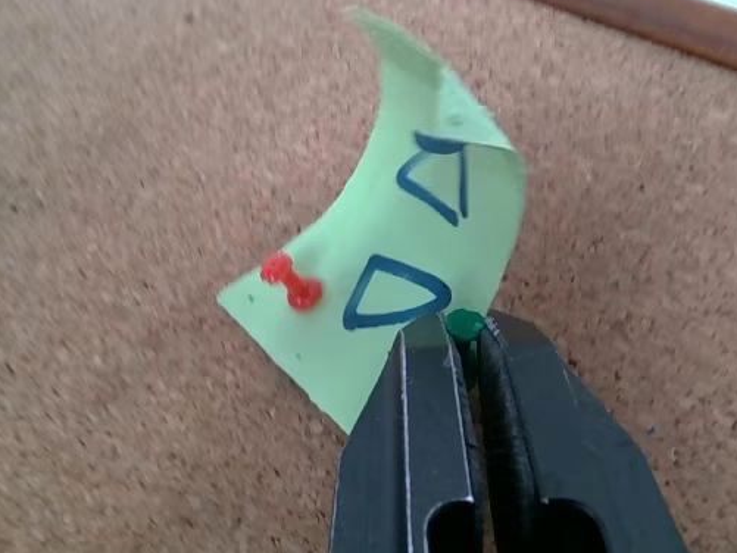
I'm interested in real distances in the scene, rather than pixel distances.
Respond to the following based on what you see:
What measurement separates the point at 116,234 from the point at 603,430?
11.9 cm

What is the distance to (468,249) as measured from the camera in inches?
4.45

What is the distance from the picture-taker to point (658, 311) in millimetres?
112

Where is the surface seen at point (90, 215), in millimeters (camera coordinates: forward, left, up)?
(146, 69, 15)

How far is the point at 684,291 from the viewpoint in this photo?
0.113 meters

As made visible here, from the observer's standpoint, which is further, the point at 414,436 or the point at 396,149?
the point at 396,149

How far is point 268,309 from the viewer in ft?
0.406

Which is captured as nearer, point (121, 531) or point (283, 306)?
point (121, 531)

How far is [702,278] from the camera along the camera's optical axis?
0.375 ft

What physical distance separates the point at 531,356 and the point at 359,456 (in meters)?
0.030

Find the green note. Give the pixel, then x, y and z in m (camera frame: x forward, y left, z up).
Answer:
(393, 271), at (0.118, -0.005, 0.001)

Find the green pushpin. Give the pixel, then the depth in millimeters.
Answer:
(465,325), 98 millimeters

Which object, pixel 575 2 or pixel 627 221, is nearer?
pixel 627 221

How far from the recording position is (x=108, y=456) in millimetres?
109

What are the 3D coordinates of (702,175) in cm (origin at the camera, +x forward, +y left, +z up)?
(12.9, -7.5, 2.3)

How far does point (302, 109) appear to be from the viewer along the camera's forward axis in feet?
0.516

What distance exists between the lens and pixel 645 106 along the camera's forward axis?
5.62 inches

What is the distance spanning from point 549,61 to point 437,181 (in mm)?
63

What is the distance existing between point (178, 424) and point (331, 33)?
12.1 centimetres
